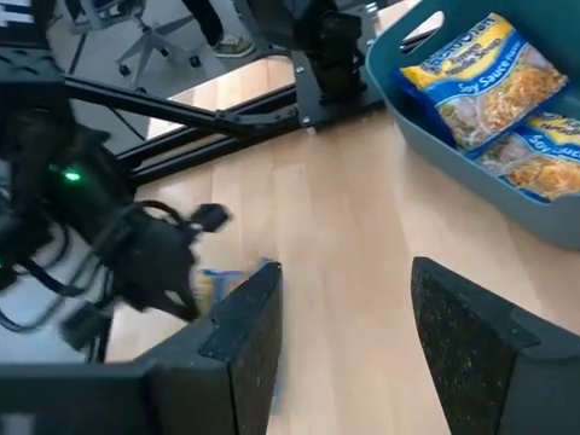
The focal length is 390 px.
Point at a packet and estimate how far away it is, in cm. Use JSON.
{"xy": [485, 80], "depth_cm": 37.5}
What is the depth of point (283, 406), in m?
0.36
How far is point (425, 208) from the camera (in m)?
0.41
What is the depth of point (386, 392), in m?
0.33
